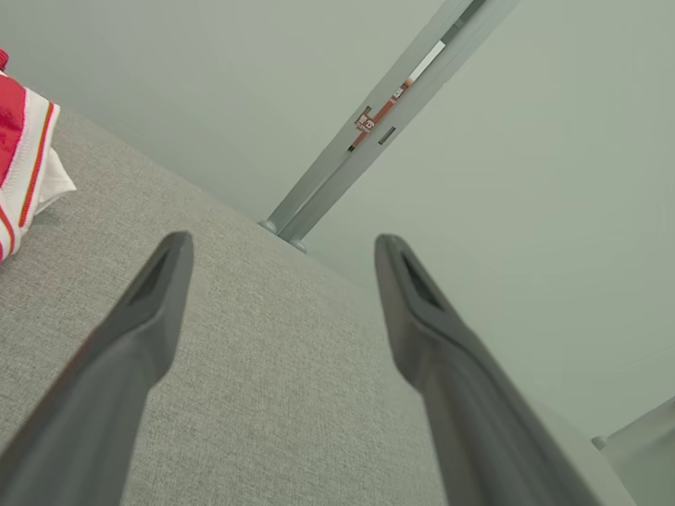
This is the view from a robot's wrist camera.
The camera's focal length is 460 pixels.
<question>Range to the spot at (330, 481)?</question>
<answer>28.6 cm</answer>
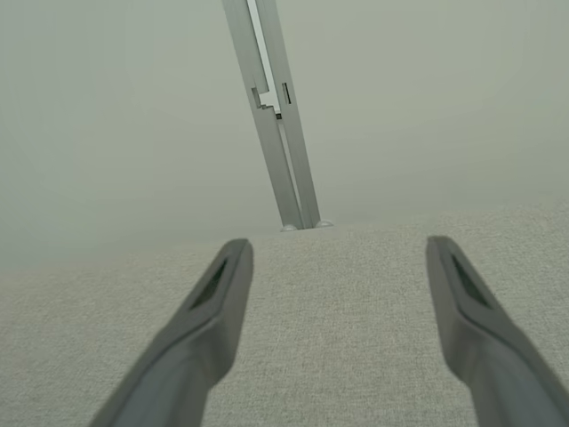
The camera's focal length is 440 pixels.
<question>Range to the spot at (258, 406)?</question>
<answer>28.3 cm</answer>
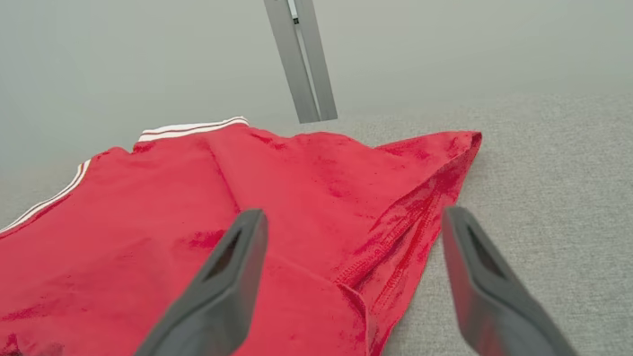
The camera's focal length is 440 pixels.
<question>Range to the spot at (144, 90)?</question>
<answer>87.7 cm</answer>
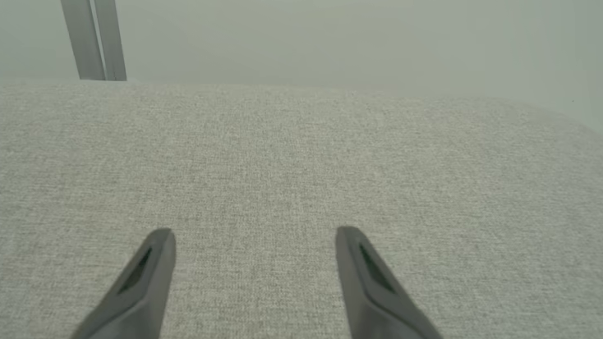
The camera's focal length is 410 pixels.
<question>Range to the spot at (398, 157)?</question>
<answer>27.2 cm</answer>
